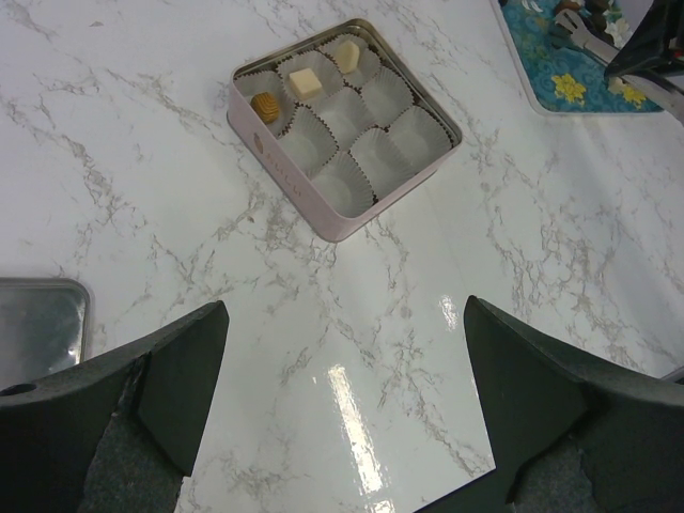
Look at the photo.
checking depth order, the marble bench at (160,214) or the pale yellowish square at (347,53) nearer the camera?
Of the pale yellowish square at (347,53) and the marble bench at (160,214), the one nearer the lens is the marble bench.
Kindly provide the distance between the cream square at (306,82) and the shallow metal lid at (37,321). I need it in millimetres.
The 3D distance between the cream square at (306,82) and the shallow metal lid at (37,321) comes to 327 millimetres.
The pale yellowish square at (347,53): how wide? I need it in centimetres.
The pale yellowish square at (347,53) has a width of 2.9 centimetres.
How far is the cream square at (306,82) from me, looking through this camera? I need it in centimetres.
The estimated depth of the cream square at (306,82) from the camera is 44.0 centimetres.
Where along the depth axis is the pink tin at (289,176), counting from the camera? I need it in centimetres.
Relative to the camera, the pink tin at (289,176) sits at a depth of 39.0 centimetres.
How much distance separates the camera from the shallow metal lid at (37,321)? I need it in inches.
Along the camera's viewing axis, the shallow metal lid at (37,321) is 12.5 inches out.
